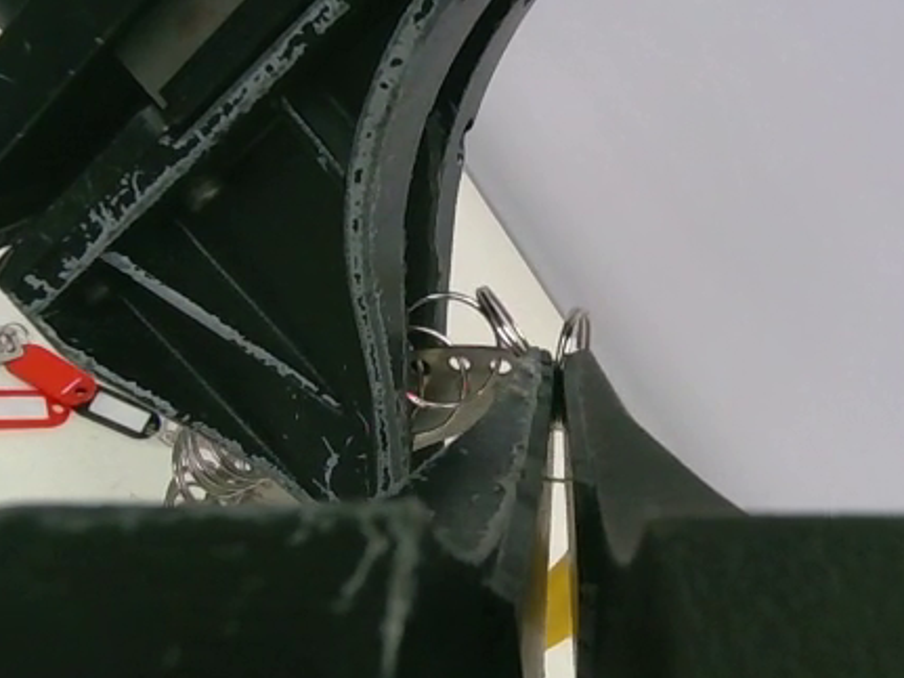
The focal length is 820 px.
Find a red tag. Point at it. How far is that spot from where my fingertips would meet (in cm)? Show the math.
Where the fingertips would meet: at (559, 367), depth ≈ 14.9 cm
Red tag: at (40, 368), depth ≈ 43.7 cm
Forward = object depth − fingertip depth = 43.7 − 14.9 = 28.8 cm
Right of the fingertips ≈ -28.3 cm
Down from the fingertips ≈ 3.5 cm
Straight-line distance = √(forward² + right² + down²) = √(28.8² + (-28.3)² + 3.5²) = 40.5 cm
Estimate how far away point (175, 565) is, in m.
0.033
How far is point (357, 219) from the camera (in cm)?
12.3
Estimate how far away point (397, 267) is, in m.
0.138
